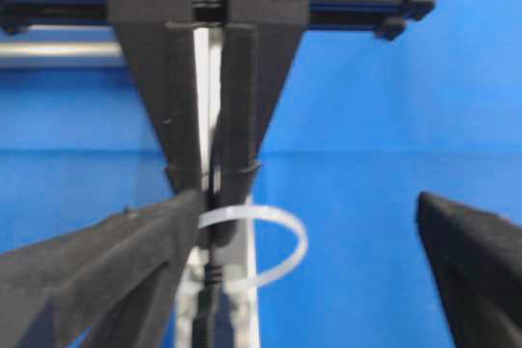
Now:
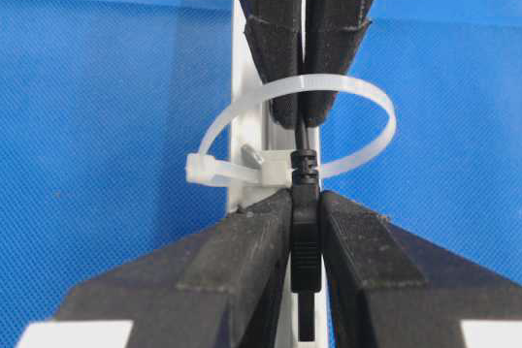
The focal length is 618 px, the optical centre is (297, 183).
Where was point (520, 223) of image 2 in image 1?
[431, 317]
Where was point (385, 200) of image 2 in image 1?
[315, 302]
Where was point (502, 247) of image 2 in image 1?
[416, 339]
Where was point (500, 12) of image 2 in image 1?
[413, 140]
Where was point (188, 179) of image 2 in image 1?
hidden
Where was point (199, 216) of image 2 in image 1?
hidden
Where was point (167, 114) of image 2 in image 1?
hidden
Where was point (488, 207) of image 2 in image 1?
[404, 305]
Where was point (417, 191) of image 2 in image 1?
[342, 294]
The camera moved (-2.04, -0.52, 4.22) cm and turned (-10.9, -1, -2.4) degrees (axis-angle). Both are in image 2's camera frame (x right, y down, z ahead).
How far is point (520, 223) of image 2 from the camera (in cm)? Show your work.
Match in image 1: (431, 317)
Lens distortion: small
Corrected for the turn = (431, 317) rotated by (10.9, 1, 2.4) degrees = (436, 203)
Disparity in x = 436 - 520 = -84 px
Pixels from centre = 436 - 297 = 139 px
Depth = (focal length * move right - pixels from centre * move ahead) / disparity = (618 * (-2.04) - 139 * 4.22) / (-84) = (-1260.72 - 586.58) / (-84) = -1847.3 / (-84) = 22.0 cm
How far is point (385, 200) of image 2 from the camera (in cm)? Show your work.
Match in image 1: (315, 302)
Lens distortion: small
Corrected for the turn = (315, 302) rotated by (10.9, 1, 2.4) degrees = (323, 184)
Disparity in x = 323 - 385 = -62 px
Pixels from centre = 323 - 297 = 26 px
Depth = (focal length * move right - pixels from centre * move ahead) / disparity = (618 * (-2.04) - 26 * 4.22) / (-62) = (-1260.72 - 109.72) / (-62) = -1370.44 / (-62) = 22.1 cm
